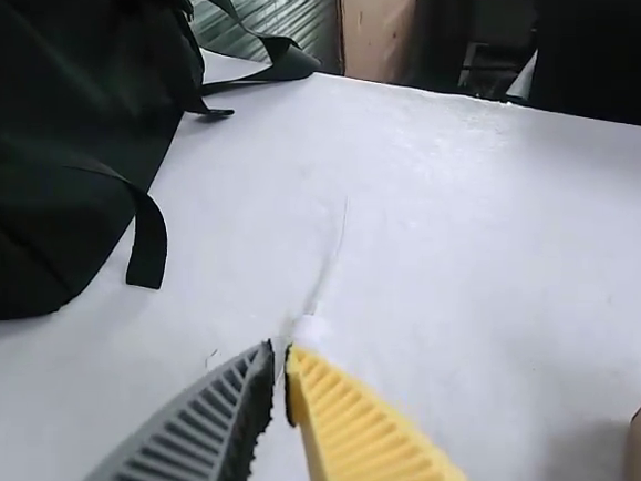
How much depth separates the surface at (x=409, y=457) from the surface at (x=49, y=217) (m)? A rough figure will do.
0.20 meters
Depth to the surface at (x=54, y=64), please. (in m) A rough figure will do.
0.34 meters
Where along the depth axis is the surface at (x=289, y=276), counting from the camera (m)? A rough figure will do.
0.32 meters
